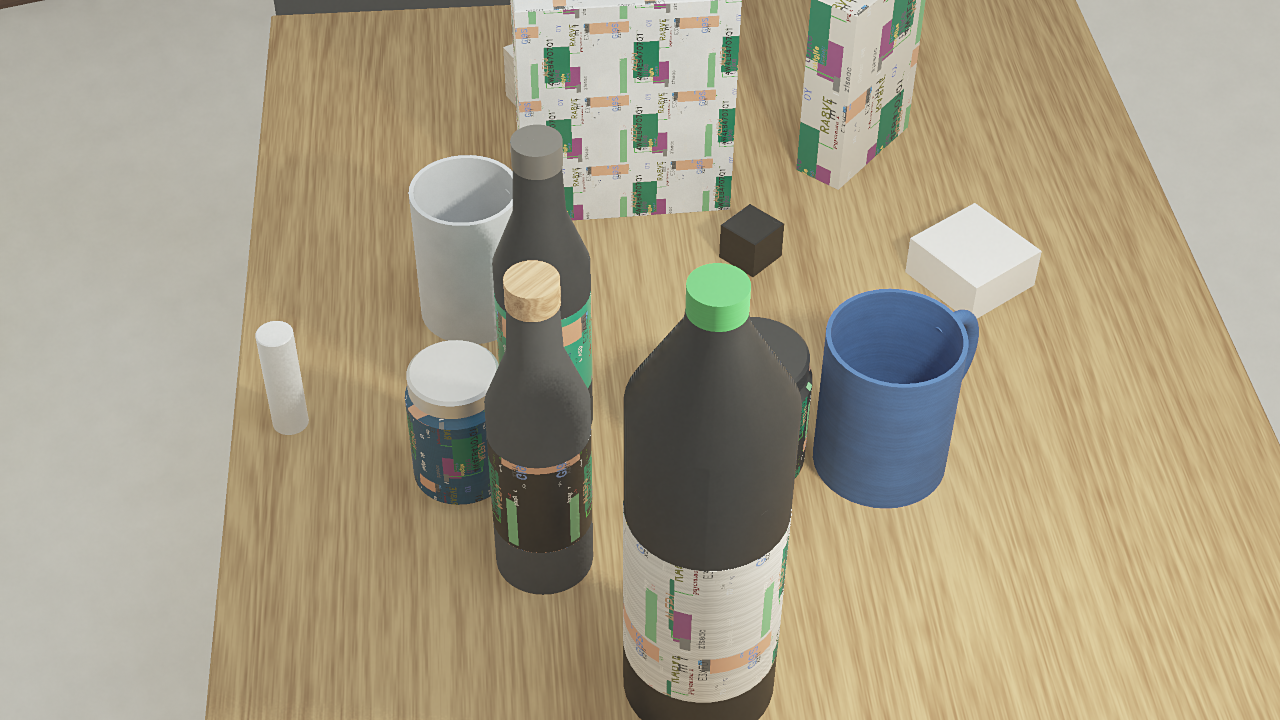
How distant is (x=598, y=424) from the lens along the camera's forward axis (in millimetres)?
1201

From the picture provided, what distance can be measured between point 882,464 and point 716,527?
255 mm

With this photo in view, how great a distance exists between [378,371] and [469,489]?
14.3 centimetres

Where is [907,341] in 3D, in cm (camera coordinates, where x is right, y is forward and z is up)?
(17.1, 115.9, 1.2)

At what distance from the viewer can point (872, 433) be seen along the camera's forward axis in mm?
1105

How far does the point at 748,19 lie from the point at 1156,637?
675mm

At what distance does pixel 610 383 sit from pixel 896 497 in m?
0.212

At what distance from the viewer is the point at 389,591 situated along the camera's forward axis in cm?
110.1

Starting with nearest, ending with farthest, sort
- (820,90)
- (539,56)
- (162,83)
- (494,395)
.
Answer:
(494,395) → (539,56) → (820,90) → (162,83)

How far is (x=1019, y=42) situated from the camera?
1512 millimetres

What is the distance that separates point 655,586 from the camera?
941 mm

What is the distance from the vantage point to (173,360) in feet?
7.607

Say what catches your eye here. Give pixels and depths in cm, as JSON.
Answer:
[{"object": "cube", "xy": [751, 240], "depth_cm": 128.4}, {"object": "box", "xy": [972, 261], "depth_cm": 126.7}]

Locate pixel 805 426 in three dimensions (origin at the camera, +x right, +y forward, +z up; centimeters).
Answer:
(10.4, 113.6, -4.2)

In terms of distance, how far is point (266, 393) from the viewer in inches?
47.98

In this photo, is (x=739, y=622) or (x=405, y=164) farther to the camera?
(x=405, y=164)

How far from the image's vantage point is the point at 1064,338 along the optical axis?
49.67 inches

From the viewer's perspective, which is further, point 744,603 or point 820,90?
point 820,90
